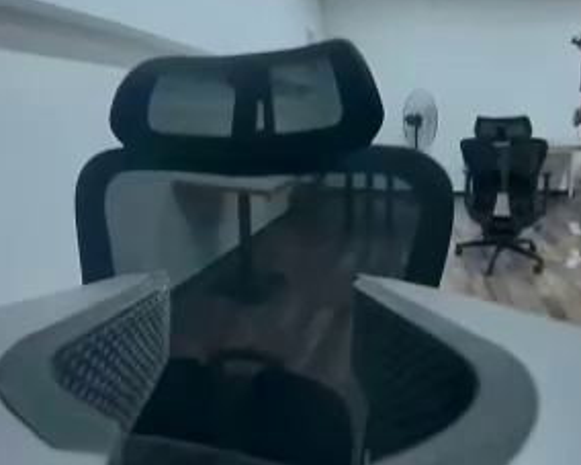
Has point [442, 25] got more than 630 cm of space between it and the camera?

no

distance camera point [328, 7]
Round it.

approx. 335 cm

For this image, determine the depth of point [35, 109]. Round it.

approx. 85 cm

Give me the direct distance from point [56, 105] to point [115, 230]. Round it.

approx. 94 cm

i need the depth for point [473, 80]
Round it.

approx. 316 cm

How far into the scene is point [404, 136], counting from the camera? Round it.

approx. 365 cm

